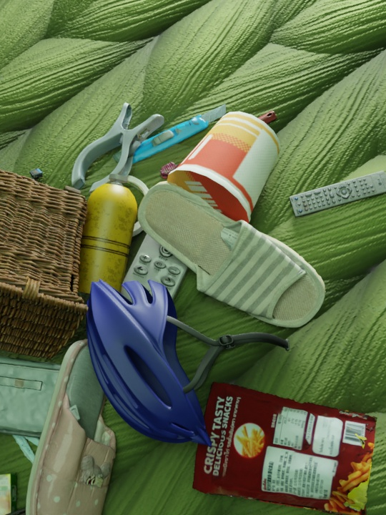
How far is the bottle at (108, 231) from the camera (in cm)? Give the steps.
Opposite edges: (105, 182), (88, 293)
Real span across the view ≈ 15.2 cm
Span in the image = √((105 - 88)² + (293 - 182)²) = 112 px
Focal length ≈ 660 px
Depth = focal length · real span / span in the image = 660 · 15.2 / 112 = 89.6 cm
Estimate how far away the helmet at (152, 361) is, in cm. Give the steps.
Opposite edges: (91, 284), (287, 348)
Real span across the view ≈ 25.1 cm
Span in the image = √((287 - 91)² + (348 - 284)²) = 206 px
Depth = focal length · real span / span in the image = 660 · 25.1 / 206 = 80.4 cm
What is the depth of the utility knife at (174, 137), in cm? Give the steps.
Opposite edges: (133, 155), (225, 110)
Real span across the view ≈ 15.2 cm
Span in the image = √((225 - 133)² + (155 - 110)²) = 102 px
Depth = focal length · real span / span in the image = 660 · 15.2 / 102 = 98.4 cm
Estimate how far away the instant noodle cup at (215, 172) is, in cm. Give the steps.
Opposite edges: (271, 110), (214, 208)
Real span across the view ≈ 15.4 cm
Span in the image = √((271 - 214)² + (208 - 110)²) = 113 px
Depth = focal length · real span / span in the image = 660 · 15.4 / 113 = 89.9 cm
